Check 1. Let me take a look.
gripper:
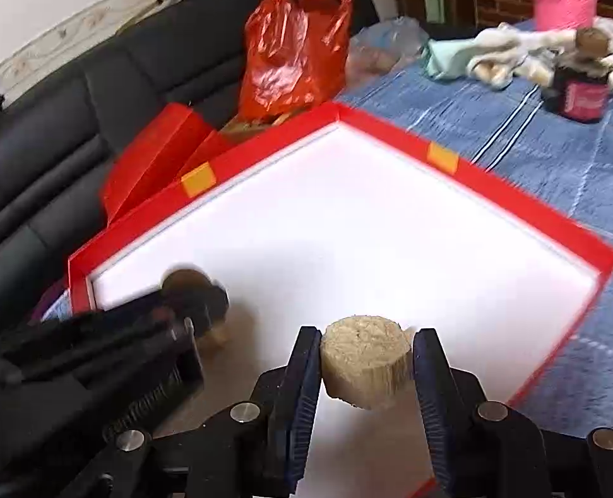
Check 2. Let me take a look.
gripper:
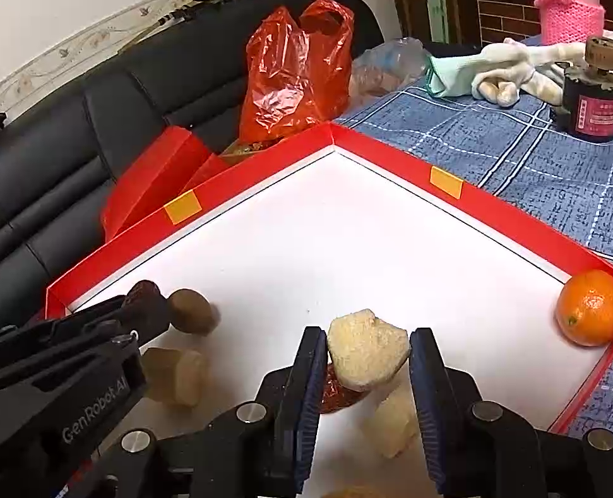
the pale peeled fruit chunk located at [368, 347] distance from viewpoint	0.113 meters
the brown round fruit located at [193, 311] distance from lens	0.197 meters
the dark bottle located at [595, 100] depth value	0.233 meters
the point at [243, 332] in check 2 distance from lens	0.203 meters
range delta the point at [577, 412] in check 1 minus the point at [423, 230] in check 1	-0.098 meters
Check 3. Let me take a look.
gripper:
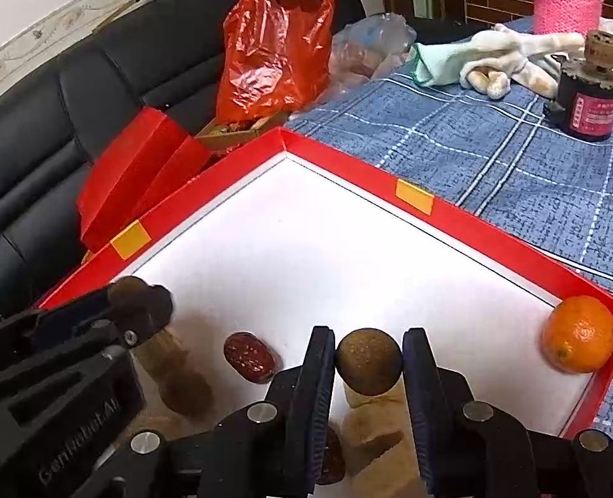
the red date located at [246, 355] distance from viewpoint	0.171 meters
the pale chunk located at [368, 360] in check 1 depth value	0.107 meters
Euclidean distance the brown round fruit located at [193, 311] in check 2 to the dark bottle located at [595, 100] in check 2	0.330 meters
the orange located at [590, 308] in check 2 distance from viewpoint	0.129 meters
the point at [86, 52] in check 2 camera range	0.962 meters
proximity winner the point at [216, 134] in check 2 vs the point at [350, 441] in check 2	the point at [350, 441] in check 2
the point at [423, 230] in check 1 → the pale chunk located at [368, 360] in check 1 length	0.141 meters
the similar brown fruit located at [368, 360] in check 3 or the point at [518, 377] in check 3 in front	the similar brown fruit located at [368, 360] in check 3
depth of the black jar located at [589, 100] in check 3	0.225 meters
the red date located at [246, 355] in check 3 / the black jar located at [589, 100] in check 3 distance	0.296 meters
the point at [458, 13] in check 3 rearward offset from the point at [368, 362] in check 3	1.002 meters
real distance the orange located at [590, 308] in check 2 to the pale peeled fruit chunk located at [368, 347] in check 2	0.100 meters
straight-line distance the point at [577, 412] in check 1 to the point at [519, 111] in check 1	0.280 meters
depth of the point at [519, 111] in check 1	0.306 meters
